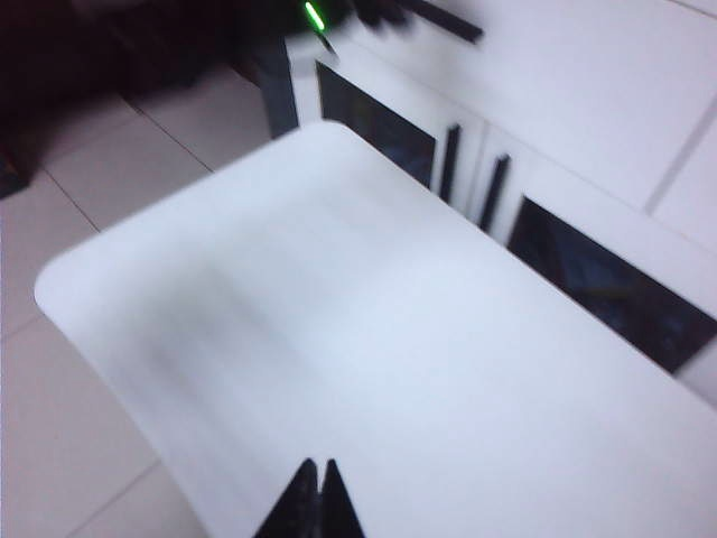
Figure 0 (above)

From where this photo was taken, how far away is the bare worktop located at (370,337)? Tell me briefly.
Roughly 565 millimetres.
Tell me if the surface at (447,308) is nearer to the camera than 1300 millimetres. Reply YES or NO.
YES.
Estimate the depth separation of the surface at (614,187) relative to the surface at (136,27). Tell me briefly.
Approximately 142 millimetres.
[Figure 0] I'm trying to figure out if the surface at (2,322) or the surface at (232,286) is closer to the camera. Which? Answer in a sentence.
It's the surface at (232,286).
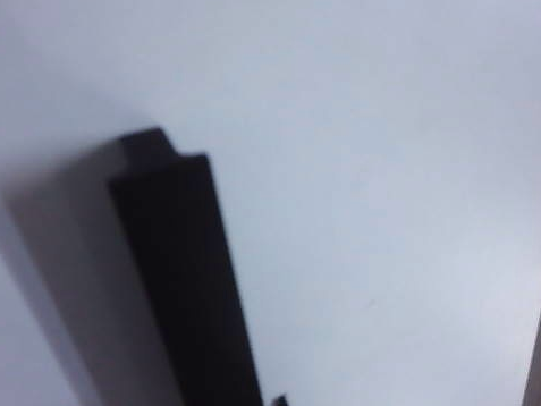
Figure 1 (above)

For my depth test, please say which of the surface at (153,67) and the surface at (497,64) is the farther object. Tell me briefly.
The surface at (497,64), by depth.
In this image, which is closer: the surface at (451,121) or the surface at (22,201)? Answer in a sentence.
The nearer one is the surface at (22,201).
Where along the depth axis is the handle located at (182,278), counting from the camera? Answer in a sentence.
It's 100 millimetres away.
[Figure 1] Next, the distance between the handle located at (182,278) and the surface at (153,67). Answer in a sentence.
I'd say 42 millimetres.
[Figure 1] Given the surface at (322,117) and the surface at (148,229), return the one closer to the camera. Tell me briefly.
The surface at (148,229), by the look of it.
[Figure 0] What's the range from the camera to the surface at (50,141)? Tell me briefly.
Roughly 1966 millimetres from the viewpoint.
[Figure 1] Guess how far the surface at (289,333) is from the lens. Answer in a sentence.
The surface at (289,333) sits about 160 millimetres away.
